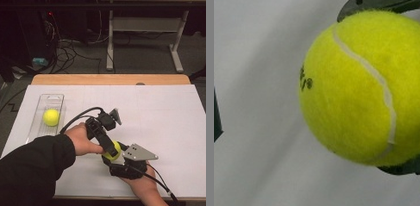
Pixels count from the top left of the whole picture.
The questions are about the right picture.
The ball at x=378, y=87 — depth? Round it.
0.08 meters, roughly.

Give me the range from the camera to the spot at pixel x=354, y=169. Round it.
It's 0.20 meters away.

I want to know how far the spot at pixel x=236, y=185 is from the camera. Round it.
It's about 0.19 meters away.

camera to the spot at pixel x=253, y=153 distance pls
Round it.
About 0.19 meters from the camera.

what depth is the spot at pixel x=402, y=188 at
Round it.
About 0.21 meters from the camera.

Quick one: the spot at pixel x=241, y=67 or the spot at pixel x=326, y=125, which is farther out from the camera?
The farther one is the spot at pixel x=241, y=67.

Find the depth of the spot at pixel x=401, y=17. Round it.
About 0.09 meters from the camera.

